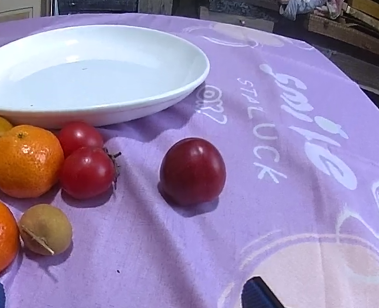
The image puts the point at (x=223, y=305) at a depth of 5.0 in.
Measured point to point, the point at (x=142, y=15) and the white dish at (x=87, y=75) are 15.6 in apart.
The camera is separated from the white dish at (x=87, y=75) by 11.8 in.
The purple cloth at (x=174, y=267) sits 5.5 in from the camera.
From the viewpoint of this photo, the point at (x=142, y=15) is 24.2 in away.
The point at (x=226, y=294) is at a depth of 5.3 in.
